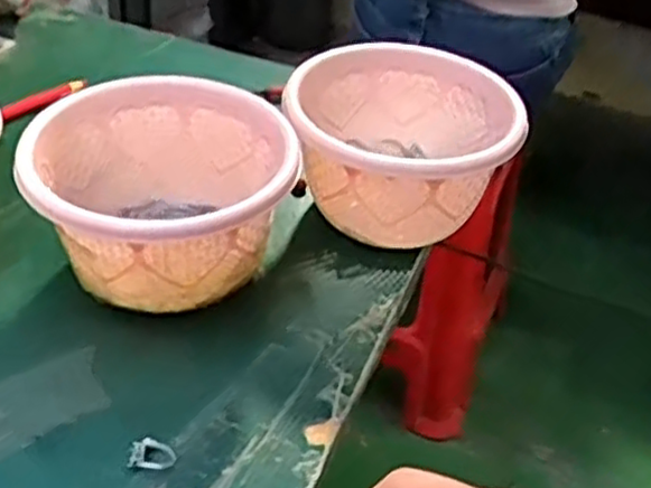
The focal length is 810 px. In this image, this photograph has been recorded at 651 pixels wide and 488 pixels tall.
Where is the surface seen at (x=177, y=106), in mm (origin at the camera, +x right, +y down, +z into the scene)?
(-91, -84, 502)

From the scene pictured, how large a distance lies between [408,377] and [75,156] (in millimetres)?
816

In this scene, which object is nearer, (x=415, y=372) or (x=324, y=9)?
(x=415, y=372)

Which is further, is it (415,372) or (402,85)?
(415,372)

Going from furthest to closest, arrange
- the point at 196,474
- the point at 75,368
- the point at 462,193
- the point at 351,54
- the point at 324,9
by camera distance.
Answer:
1. the point at 324,9
2. the point at 351,54
3. the point at 462,193
4. the point at 75,368
5. the point at 196,474

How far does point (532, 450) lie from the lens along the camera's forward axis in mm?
1227

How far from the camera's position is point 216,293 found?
0.457 metres

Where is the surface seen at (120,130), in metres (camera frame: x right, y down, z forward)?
(-0.126, -0.070, 0.503)

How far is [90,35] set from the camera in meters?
0.690

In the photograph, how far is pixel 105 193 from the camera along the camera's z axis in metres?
0.514

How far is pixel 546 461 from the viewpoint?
122.2cm

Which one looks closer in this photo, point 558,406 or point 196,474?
point 196,474

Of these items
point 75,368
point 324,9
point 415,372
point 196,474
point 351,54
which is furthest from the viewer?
point 324,9

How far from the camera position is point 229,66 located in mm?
675

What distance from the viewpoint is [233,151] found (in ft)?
1.661

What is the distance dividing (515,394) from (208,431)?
950 millimetres

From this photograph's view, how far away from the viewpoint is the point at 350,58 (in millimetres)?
536

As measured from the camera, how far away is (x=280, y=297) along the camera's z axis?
0.491 m

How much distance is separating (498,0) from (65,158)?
73.3 centimetres

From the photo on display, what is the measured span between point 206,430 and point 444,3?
2.525ft

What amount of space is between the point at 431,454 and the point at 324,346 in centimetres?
77.5

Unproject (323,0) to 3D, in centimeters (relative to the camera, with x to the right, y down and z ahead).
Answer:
(-0.6, -65.7, 219.5)

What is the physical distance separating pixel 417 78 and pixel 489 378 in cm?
82.1
